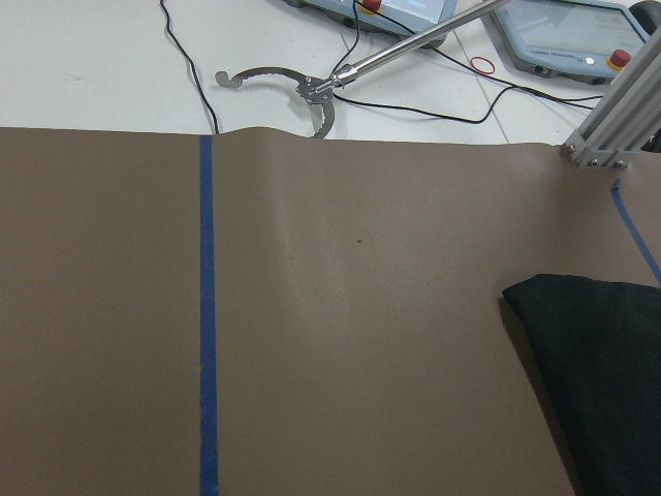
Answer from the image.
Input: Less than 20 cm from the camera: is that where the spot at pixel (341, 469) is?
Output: No.
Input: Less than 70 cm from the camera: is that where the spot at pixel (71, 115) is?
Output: Yes.
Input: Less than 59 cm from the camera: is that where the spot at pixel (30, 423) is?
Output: Yes.
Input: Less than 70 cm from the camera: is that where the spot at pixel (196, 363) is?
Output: Yes.
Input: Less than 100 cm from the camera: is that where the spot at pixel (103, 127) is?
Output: Yes.
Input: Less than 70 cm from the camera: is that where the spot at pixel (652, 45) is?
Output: Yes.
